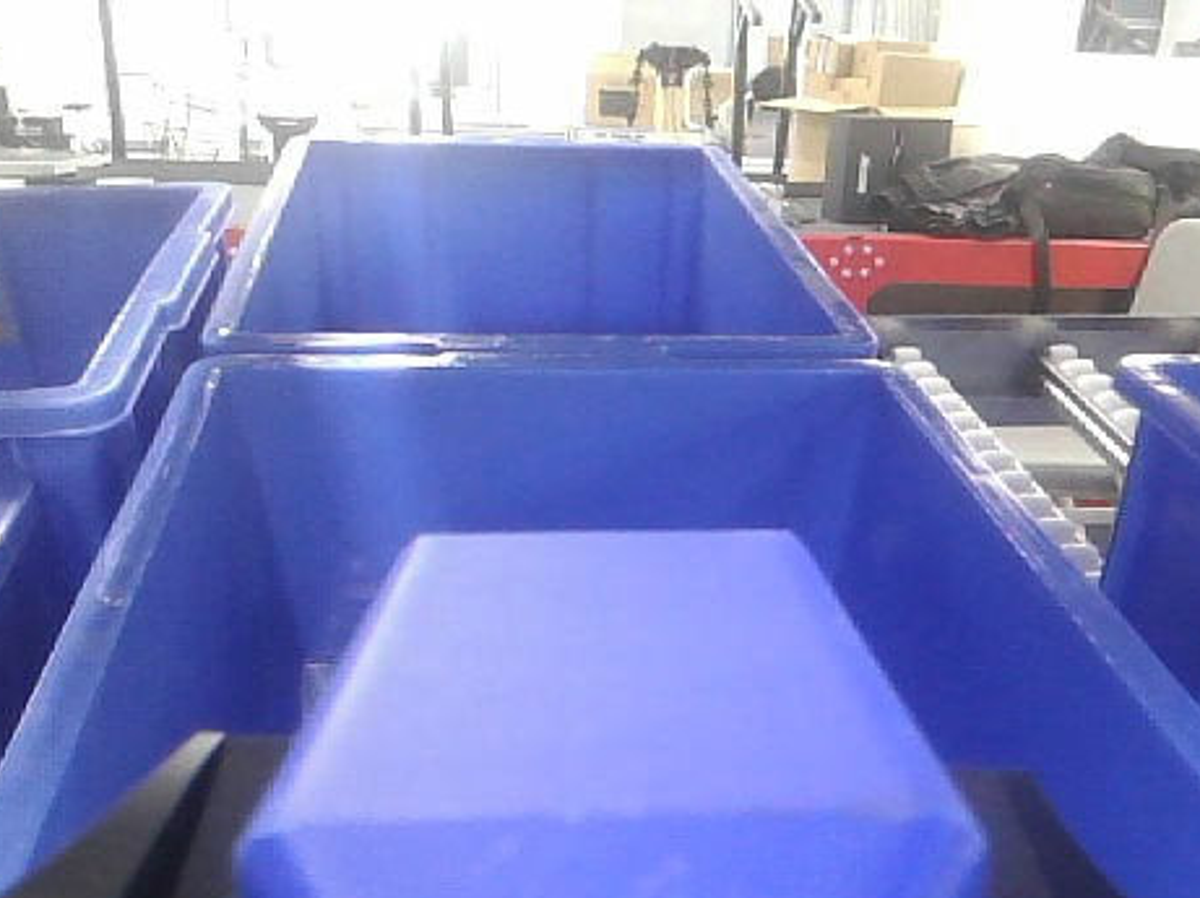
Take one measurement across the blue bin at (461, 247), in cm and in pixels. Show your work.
Actual size ≈ 34.3 cm
Edges: (244, 246), (803, 250)
Size in the image = sqrt((803 - 244)^2 + (250 - 246)^2) = 559 px
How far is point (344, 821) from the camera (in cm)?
7.5
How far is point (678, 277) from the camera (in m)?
1.075
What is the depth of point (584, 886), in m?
0.070
